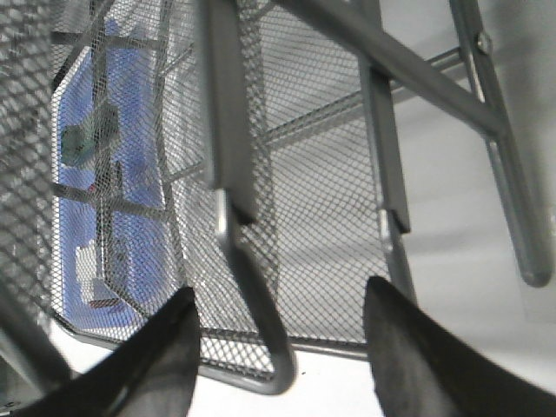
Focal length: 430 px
Question: Can you tell how far the point at (365, 29) is from the camera?
1. 181mm
2. 76mm
3. 118mm
Answer: 3

Question: Is the point at (20, 79) more in the foreground than the point at (180, 386)?
1. No
2. Yes
Answer: 1

Question: camera to the point at (479, 128) distance pls
1. 257mm
2. 97mm
3. 158mm
4. 417mm
Answer: 3

Question: I'm checking: the point at (516, 87) further than 80mm from the camera?
1. No
2. Yes
Answer: 2

